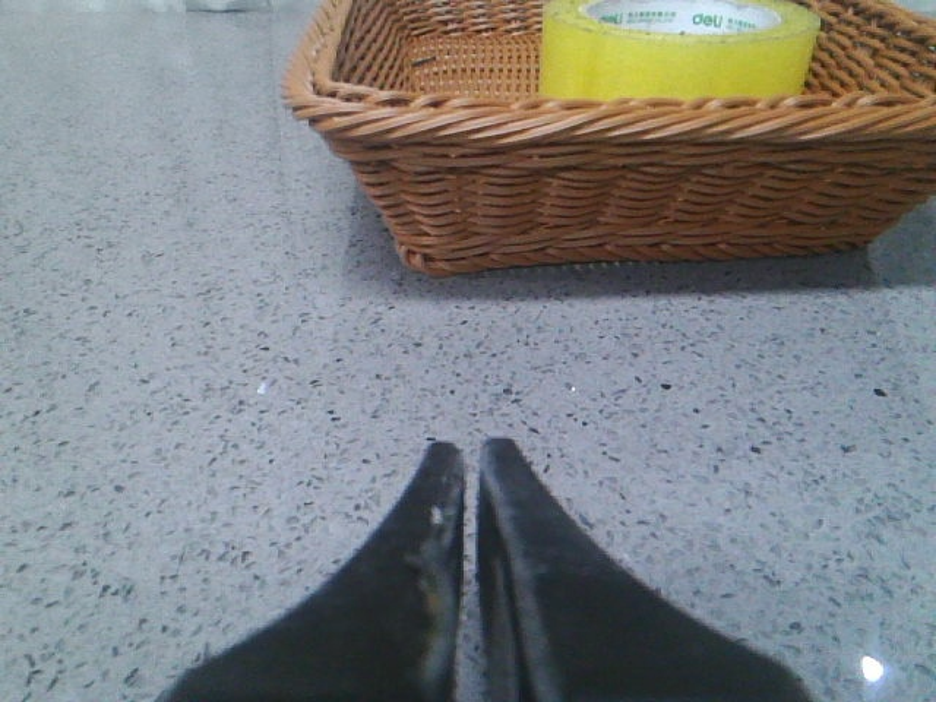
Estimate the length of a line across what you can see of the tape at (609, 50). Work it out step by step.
Physical size: about 10.4 cm
Edge pixels: (541, 49), (812, 49)
Size in the image = 812 - 541 = 271 px
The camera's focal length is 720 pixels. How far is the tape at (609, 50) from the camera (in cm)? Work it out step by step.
Depth = focal length * physical size / size in the image = 720 * 10.4 / 271 = 27.6 cm
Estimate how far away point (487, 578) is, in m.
0.098
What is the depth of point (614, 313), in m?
0.232
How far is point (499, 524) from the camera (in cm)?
9.1
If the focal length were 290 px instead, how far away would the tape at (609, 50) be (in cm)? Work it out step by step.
Depth = focal length * physical size / size in the image = 290 * 10.4 / 271 = 11.1 cm
